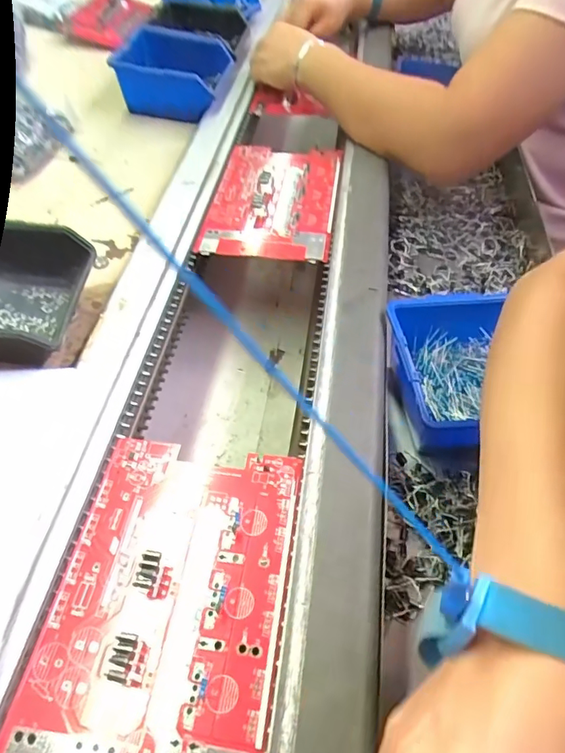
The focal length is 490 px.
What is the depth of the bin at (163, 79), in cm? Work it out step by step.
Opposite edges: (107, 62), (234, 62)
Real size ~ 17.0 cm
Size in the image = 234 - 107 = 127 px
Depth = focal length * real size / size in the image = 490 * 17.0 / 127 = 65.6 cm
